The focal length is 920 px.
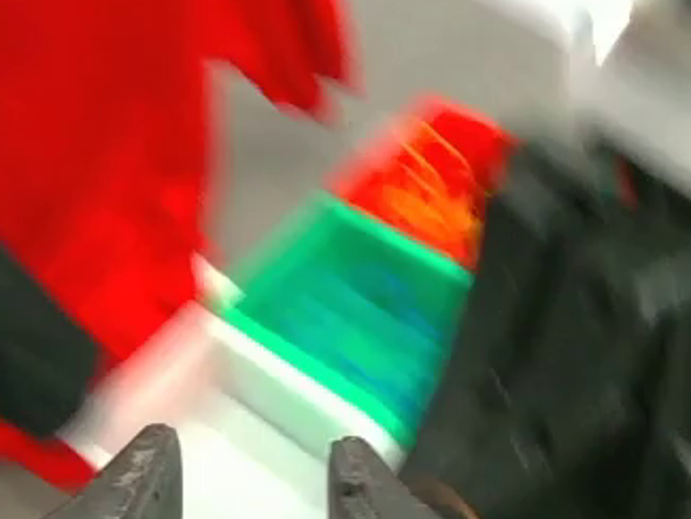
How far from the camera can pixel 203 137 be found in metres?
0.634

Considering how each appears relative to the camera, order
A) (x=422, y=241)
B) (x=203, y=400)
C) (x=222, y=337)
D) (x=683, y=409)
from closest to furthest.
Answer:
(x=683, y=409), (x=222, y=337), (x=203, y=400), (x=422, y=241)

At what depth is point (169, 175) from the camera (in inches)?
25.54

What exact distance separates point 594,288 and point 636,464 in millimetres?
46

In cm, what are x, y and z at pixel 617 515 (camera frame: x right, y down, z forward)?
(6.0, 5.7, 20.6)

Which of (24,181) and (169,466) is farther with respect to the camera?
(24,181)

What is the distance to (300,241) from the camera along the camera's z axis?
0.620 meters

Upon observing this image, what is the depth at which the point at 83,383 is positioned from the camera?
464 mm

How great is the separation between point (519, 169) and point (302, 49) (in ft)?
1.602

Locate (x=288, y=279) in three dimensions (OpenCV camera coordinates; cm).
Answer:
(-4.0, 1.4, 62.7)

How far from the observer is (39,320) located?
0.434 m

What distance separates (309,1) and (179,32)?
0.312ft

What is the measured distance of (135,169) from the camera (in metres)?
0.667

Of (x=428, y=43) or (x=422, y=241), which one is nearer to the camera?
(x=422, y=241)

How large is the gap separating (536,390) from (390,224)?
1.582ft

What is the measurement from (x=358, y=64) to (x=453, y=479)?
2.279ft

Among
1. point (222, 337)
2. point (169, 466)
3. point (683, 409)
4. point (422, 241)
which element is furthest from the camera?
point (422, 241)

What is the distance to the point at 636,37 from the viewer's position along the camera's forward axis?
15.3 cm

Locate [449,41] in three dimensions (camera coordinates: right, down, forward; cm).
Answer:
(9.2, -19.7, 86.5)

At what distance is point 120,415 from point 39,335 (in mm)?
125

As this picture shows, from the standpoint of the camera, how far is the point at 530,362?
186 millimetres

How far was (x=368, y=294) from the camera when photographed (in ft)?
2.175
